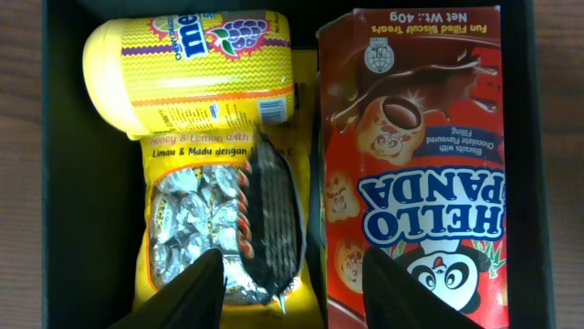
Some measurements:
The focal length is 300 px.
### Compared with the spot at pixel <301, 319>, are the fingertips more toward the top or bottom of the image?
top

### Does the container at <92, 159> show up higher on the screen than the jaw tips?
yes

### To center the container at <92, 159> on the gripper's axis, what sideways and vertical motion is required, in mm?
94 mm left, then 15 mm up

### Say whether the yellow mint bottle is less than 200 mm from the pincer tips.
yes

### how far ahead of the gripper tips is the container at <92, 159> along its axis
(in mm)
55 mm

